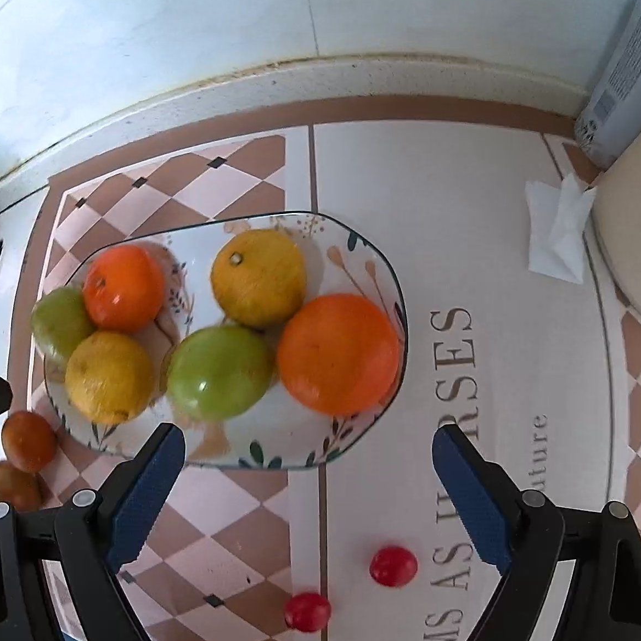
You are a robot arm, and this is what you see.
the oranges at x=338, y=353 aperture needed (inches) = 2.5
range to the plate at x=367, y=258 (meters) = 0.202
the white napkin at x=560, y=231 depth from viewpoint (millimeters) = 190
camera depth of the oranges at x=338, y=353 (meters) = 0.159
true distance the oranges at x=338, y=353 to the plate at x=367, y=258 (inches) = 2.9
